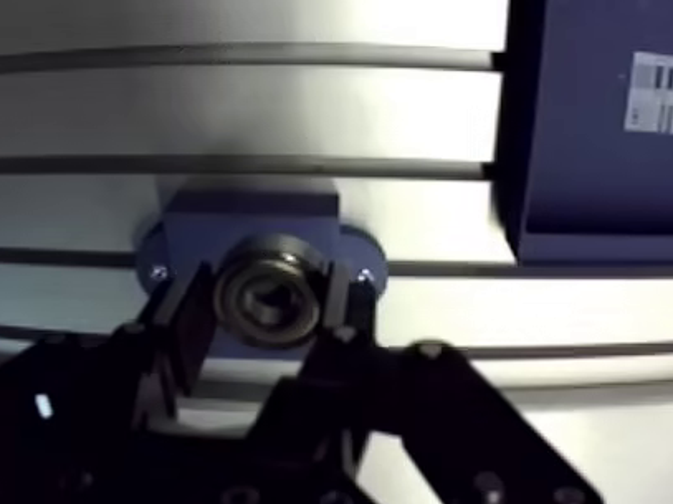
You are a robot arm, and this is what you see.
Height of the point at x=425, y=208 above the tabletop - 0.0 centimetres.
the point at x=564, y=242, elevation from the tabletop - 2.8 centimetres.
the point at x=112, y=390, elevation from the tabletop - 17.5 centimetres.
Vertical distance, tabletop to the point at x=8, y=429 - 18.2 centimetres.
